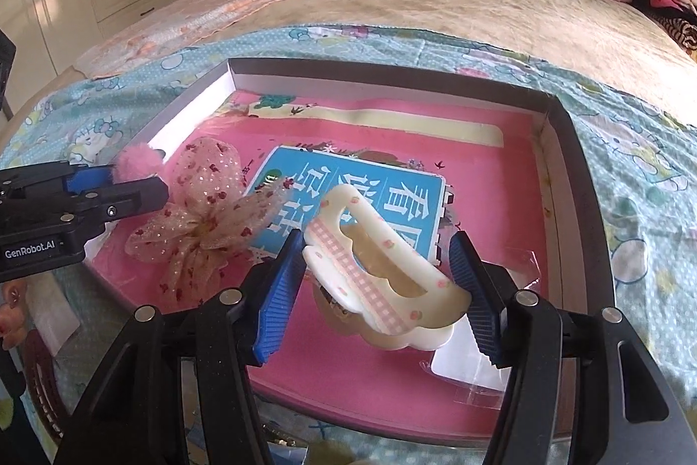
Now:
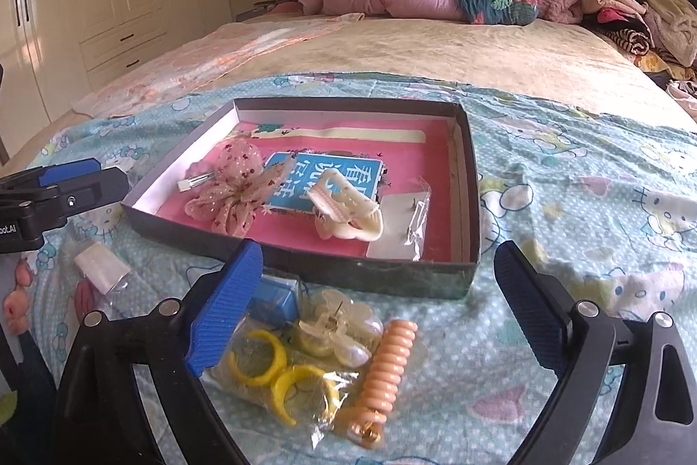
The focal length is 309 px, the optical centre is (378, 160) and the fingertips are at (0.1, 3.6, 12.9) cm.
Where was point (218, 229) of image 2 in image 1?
[165, 297]
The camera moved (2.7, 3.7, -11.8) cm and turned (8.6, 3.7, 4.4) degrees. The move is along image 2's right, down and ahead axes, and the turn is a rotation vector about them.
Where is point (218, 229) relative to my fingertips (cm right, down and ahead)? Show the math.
In image 1: (165, 297)
Lens distortion: too large to triangulate
Depth by eye ≈ 21.1 cm
Right of the camera ≈ -12.4 cm
Down from the camera ≈ 5.3 cm
From the fingertips = (right, down, depth) - fingertips = (-12.4, 5.3, 21.1) - (0.1, 3.6, 12.9) = (-12.5, 1.7, 8.2) cm
Between the fingers? no
